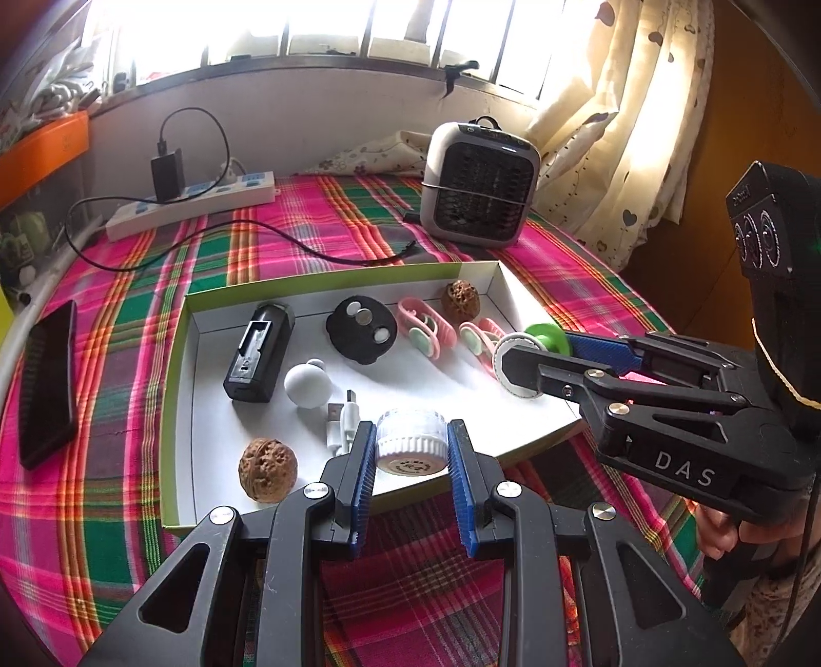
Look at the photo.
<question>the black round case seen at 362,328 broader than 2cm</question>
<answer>yes</answer>
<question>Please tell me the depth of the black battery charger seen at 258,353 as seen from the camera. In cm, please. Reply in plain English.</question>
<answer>From the lens, the black battery charger seen at 258,353 is about 16cm away.</answer>
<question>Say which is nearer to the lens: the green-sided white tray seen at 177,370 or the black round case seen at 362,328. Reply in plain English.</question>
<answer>From the camera's viewpoint, the closer of the green-sided white tray seen at 177,370 and the black round case seen at 362,328 is the green-sided white tray.</answer>
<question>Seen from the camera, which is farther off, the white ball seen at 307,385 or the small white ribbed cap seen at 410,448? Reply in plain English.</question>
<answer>Out of the white ball seen at 307,385 and the small white ribbed cap seen at 410,448, the one further from the camera is the white ball.</answer>
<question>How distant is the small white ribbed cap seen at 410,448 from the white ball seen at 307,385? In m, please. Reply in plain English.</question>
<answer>The vector from the white ball seen at 307,385 to the small white ribbed cap seen at 410,448 has a length of 0.08m.</answer>
